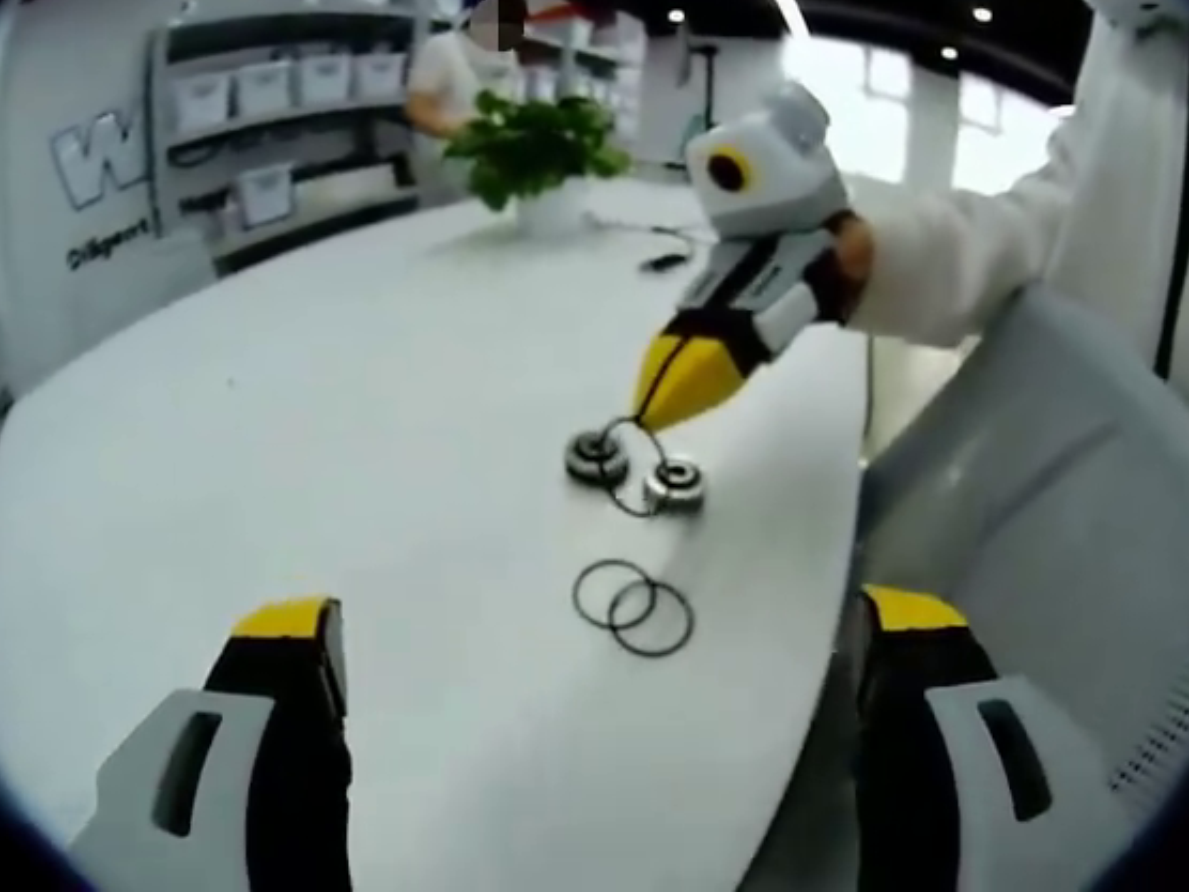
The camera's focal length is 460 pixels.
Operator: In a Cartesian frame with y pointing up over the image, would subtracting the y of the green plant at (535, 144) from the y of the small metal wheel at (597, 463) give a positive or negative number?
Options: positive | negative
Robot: negative
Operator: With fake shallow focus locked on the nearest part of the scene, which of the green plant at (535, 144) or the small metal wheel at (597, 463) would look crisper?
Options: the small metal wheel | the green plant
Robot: the small metal wheel
